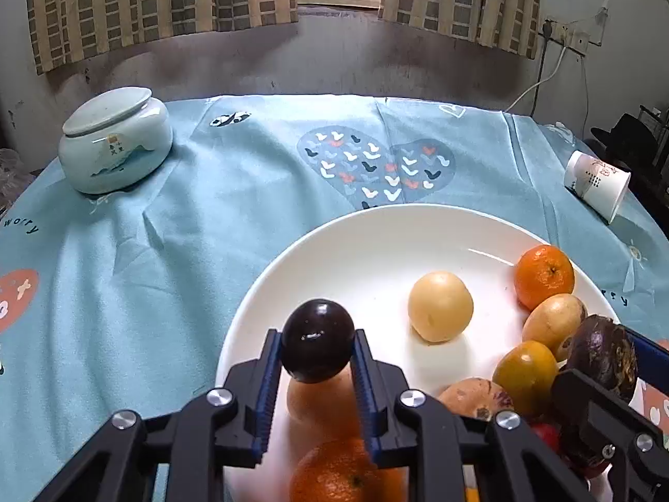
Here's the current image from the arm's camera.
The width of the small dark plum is 2.5 centimeters.
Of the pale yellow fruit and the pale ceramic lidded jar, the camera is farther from the pale ceramic lidded jar.
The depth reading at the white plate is 20.8 centimeters.
